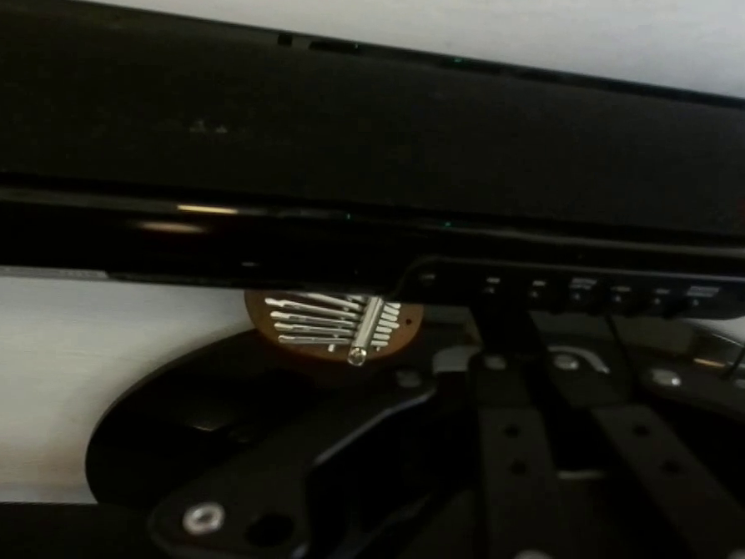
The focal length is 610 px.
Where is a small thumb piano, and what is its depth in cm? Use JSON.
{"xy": [335, 329], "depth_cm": 22.9}
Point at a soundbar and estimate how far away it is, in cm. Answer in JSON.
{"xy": [317, 126], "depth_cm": 15.5}
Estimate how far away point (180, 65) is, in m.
0.153
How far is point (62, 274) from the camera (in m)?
0.149
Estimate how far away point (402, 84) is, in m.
0.167
